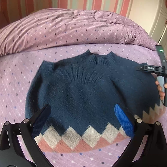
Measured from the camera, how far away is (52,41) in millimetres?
330

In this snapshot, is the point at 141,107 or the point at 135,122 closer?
the point at 135,122

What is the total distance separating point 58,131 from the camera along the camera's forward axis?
14.7 centimetres

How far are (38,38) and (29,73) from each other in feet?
0.596

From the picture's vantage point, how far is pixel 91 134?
154 mm

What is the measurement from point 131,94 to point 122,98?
0.045 meters

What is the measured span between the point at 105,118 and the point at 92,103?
52mm

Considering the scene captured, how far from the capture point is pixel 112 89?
0.685 feet

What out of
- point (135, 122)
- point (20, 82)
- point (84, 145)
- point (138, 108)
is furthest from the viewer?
point (20, 82)

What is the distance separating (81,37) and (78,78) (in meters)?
0.249

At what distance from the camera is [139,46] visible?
49.4 centimetres

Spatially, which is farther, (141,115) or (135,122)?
(141,115)

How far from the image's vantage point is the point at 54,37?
1.050 feet

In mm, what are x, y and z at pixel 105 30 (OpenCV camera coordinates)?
(129, -300, 365)

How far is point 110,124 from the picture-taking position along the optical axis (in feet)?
0.551

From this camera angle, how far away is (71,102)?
188 millimetres

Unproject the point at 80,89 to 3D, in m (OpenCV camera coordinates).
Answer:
(-0.008, 0.015, 0.211)

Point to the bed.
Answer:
(11,79)
